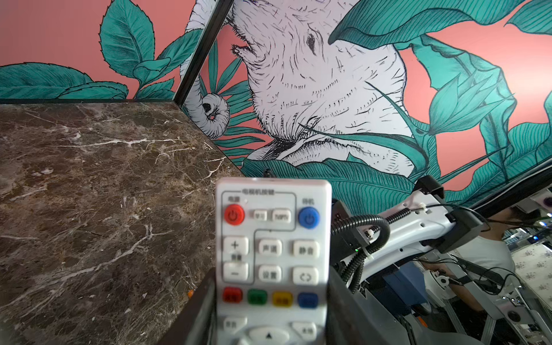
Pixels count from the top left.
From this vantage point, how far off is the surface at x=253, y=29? approximately 670 millimeters
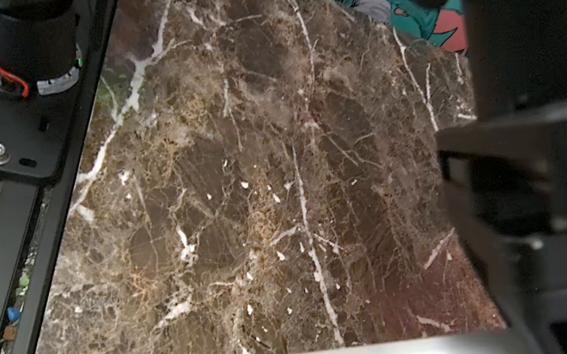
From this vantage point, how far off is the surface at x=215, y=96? approximately 412 millimeters
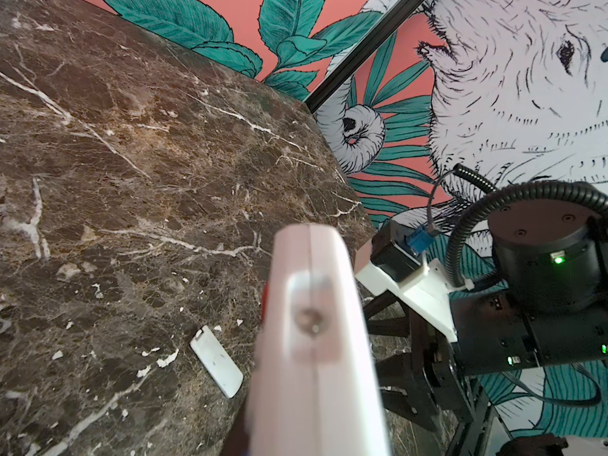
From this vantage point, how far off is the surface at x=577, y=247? approximately 205 millimeters
